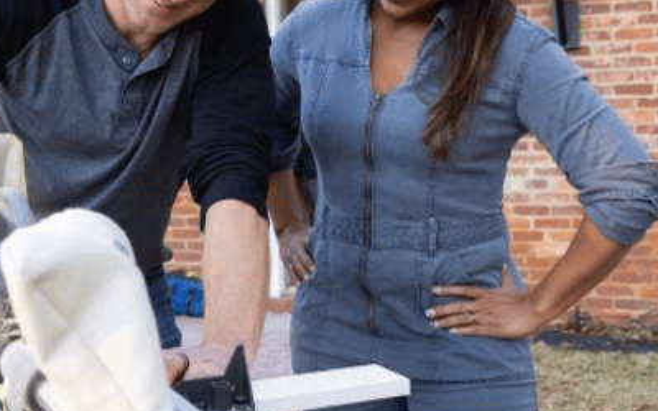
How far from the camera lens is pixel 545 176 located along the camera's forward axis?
7.36 meters

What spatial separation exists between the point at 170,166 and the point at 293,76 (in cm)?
34

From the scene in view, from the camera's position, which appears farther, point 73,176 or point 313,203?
point 313,203

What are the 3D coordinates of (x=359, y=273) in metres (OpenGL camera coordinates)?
(0.06, -0.14, -2.18)

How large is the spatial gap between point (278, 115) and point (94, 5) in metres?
0.50

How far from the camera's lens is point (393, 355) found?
2175mm

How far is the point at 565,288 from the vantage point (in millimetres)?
2207

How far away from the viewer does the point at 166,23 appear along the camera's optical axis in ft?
6.57

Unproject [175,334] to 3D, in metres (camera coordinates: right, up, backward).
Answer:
(-0.35, -0.29, -2.40)

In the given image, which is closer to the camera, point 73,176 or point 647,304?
point 73,176

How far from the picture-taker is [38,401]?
1.01 m

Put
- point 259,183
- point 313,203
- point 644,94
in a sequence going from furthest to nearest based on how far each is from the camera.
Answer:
point 644,94 → point 313,203 → point 259,183

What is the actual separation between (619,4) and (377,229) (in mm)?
5468

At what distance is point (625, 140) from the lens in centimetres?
206

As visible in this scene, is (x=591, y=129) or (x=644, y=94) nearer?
(x=591, y=129)

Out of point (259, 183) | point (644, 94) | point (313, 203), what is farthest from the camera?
point (644, 94)

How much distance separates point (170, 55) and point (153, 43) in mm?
44

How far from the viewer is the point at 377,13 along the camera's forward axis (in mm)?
2261

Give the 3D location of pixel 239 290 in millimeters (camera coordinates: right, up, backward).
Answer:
(-153, -145, -1818)

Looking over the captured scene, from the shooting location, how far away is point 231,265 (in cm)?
183

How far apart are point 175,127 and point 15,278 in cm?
131

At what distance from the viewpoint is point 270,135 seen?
2.08 metres

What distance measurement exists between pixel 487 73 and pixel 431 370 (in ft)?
1.95
